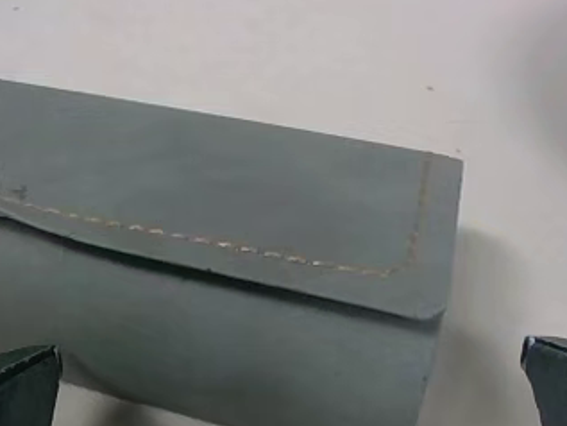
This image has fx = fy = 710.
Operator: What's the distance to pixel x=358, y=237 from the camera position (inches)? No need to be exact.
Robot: 4 inches.
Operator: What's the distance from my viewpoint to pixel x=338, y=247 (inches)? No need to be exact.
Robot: 4 inches.
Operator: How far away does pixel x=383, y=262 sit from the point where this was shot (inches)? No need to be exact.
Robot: 4 inches.
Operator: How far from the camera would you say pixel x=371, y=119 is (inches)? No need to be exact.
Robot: 7 inches.
